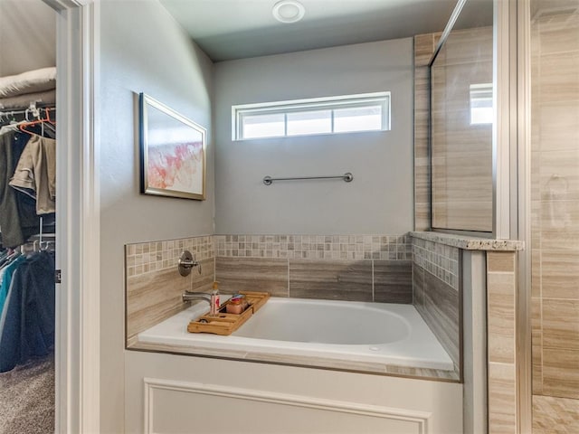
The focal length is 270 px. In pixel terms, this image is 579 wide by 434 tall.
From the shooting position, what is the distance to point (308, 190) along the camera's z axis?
2.06 metres

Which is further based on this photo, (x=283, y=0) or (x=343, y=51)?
(x=343, y=51)

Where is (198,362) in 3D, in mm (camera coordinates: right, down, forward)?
(-407, 650, 1220)

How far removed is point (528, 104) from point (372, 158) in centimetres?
97

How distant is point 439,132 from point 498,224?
94cm

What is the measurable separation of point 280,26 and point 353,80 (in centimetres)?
62

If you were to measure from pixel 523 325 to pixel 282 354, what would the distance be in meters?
0.95

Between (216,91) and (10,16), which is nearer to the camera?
(10,16)

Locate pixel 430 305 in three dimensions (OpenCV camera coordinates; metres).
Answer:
(0.77, 0.48, 1.48)

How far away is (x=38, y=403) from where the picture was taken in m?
1.54

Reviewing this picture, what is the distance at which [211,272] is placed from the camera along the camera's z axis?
2.13 m

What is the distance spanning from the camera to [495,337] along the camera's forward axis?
0.95 m

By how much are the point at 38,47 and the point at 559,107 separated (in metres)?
2.70

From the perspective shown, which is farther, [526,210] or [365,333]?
[365,333]

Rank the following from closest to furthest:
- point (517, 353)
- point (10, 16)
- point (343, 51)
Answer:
point (517, 353) → point (10, 16) → point (343, 51)

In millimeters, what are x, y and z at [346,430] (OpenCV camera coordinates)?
(227, 858, 1094)

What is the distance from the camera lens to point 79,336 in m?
1.10

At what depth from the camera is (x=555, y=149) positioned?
1245mm

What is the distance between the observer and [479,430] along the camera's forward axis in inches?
38.2

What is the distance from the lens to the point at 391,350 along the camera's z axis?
1.20 metres

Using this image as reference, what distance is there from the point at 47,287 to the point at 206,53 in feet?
6.47

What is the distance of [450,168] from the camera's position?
1628mm

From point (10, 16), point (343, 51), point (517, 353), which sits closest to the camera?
point (517, 353)
